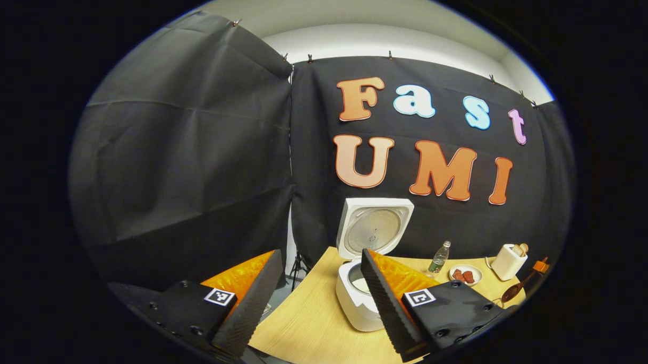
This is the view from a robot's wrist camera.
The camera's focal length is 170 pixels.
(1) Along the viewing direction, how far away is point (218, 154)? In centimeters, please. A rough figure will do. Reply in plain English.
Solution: From where the picture was taken, point (218, 154) is about 54 cm away.
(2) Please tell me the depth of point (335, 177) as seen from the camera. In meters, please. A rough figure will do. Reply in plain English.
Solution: Along the camera's viewing axis, point (335, 177) is 1.03 m out.
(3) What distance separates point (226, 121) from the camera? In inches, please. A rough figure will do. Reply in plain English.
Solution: The distance from the camera to point (226, 121) is 22 in.
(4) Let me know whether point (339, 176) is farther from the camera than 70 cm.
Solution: yes
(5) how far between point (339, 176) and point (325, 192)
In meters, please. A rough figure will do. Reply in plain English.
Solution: Measured point to point, point (339, 176) and point (325, 192) are 0.17 m apart.
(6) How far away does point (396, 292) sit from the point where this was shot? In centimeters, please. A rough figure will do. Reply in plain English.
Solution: In camera coordinates, point (396, 292) has a depth of 7 cm.
